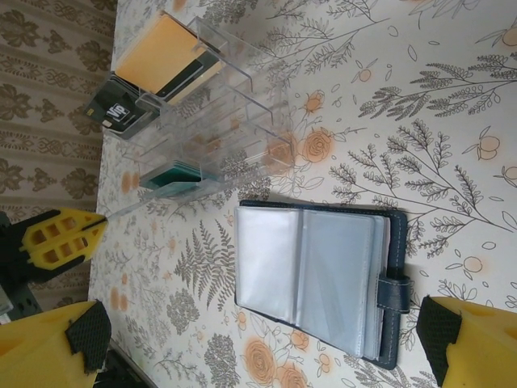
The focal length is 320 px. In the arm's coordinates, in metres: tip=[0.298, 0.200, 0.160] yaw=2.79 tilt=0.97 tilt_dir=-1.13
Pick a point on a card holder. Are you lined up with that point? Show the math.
Card holder: at (393, 288)
Spot straight below the gripper: (433, 277)
Offset right in the image: about -0.020 m
Offset up in the image: about -0.007 m
Image right, in the arm's axes = (cos(yaw), sin(yaw)) = (cos(2.79), sin(2.79)) = (-0.939, 0.344)
Image up, in the arm's axes = (-sin(yaw), cos(yaw)) = (-0.344, -0.939)
Move = offset right * image right + offset up * image up = -0.020 * (-0.939, 0.344) + (-0.007) * (-0.344, -0.939) = (0.021, 0.000) m
New position = tip + move = (0.298, 0.200) + (0.021, 0.000) = (0.319, 0.200) m
Length of the move = sqrt(0.021^2 + 0.000^2) = 0.021 m
Lined up (within 0.02 m)? 0.021 >= 0.02, so no
